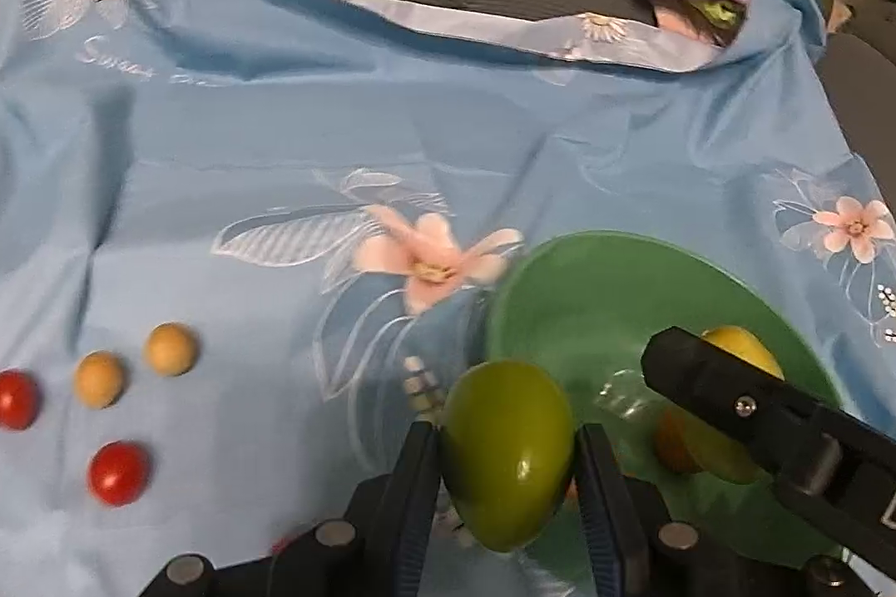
Query: The red tomato at (121, 466) is fixed in place. Closer to the camera or farther from it: which way does the yellow-green fruit at (504, 417) have to go to reach it?
Result: Farther.
Query: Relative to the blue flowered cloth at (305, 177), is the red tomato at (121, 466) farther from or closer to the camera?
Result: Closer.
Query: The blue flowered cloth at (305, 177) stays where it is. Does the yellow-green fruit at (504, 417) need to be moved left or right to reach it?
Result: Left.
Query: If the robot picked up the yellow-green fruit at (504, 417), which way would it have to carry it in the image to reach the blue flowered cloth at (305, 177), down or up?
Result: Up.
Query: In relation to the blue flowered cloth at (305, 177), is the red tomato at (121, 466) right or left in the image?
Result: Left.
Query: Compared with the green bowl at (583, 304), is the blue flowered cloth at (305, 177) on the right or the left in the picture?
Result: Left.
Query: I need to know whether the yellow-green fruit at (504, 417) is too wide for fingers that open to 54 millimeters. Is it? (Y/N)
Result: N.
Query: Should the green bowl at (583, 304) go down or up in the frame in order to reach the blue flowered cloth at (305, 177)?
Result: Up.
